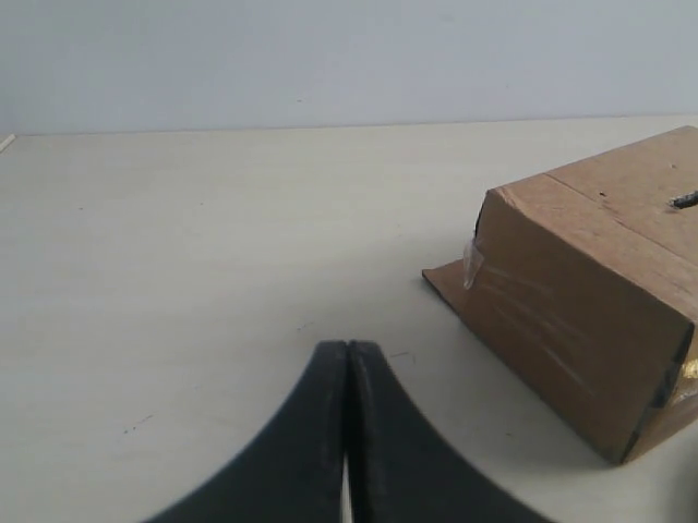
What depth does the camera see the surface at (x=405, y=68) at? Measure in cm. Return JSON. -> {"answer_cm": 63.3}
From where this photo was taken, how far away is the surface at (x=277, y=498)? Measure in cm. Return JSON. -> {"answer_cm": 6.2}
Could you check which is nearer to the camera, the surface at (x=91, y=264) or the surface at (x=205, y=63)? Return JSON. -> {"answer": "surface at (x=91, y=264)"}
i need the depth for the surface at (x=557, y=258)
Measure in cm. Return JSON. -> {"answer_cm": 28.7}
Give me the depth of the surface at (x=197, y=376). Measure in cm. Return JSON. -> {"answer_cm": 34.6}
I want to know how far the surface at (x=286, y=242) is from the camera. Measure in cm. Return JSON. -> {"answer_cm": 46.9}
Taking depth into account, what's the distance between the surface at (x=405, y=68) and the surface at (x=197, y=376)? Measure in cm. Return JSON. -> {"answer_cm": 43.9}
